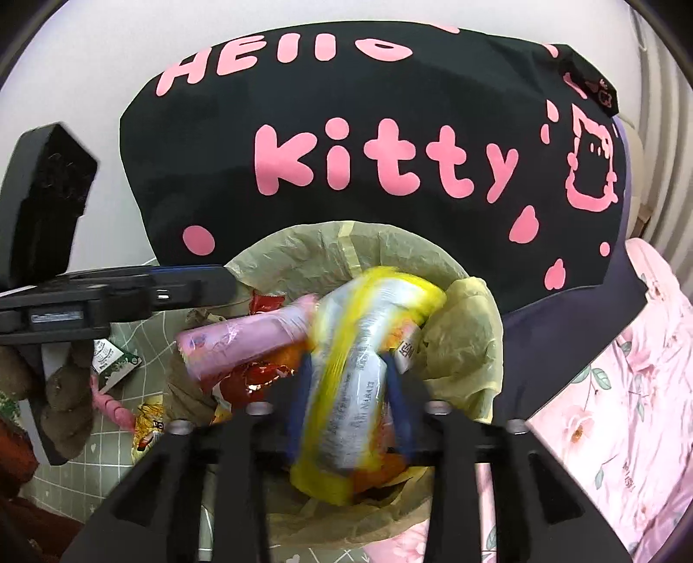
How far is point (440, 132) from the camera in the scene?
0.214 m

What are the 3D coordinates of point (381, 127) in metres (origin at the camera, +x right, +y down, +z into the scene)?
(0.033, -0.147, 0.206)

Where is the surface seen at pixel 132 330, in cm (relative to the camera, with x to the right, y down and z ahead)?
(-30.5, 5.5, 29.4)

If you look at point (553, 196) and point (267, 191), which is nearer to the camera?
point (267, 191)

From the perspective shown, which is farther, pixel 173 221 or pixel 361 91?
pixel 173 221

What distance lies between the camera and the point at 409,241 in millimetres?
172

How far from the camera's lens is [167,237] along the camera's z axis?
23.9 cm

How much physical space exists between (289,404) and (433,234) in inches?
9.43

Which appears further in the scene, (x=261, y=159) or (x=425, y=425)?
(x=261, y=159)

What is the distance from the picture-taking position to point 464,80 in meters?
0.191

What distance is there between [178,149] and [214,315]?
0.168m

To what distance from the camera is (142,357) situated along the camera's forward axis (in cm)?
30.1

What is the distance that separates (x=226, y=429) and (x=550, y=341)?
1.708 ft

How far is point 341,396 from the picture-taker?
10.9 centimetres

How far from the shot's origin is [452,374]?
12.5 cm

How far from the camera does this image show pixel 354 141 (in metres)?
0.207

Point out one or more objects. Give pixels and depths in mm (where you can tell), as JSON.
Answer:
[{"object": "pale yellow-green bag", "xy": [472, 321], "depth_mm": 120}, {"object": "green checked mat", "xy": [147, 358], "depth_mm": 295}, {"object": "green carton", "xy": [114, 358]}, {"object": "yellow wrapper", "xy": [150, 422], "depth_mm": 214}, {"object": "pink floral bed", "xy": [615, 412]}, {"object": "pink wrapper", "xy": [243, 342]}]
